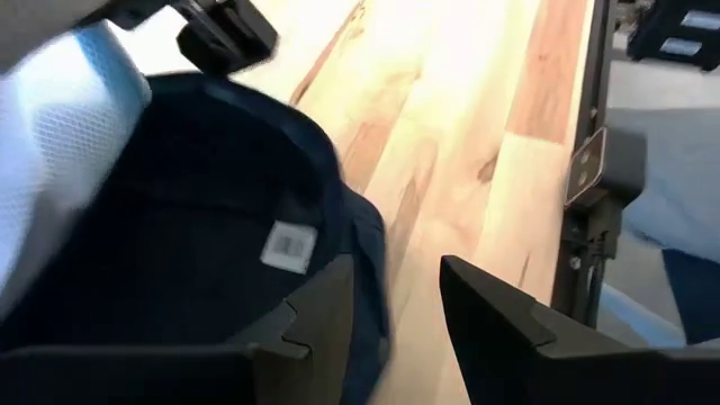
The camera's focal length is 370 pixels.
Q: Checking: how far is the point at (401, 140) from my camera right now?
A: Close to 0.305 meters.
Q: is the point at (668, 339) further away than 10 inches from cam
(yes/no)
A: yes
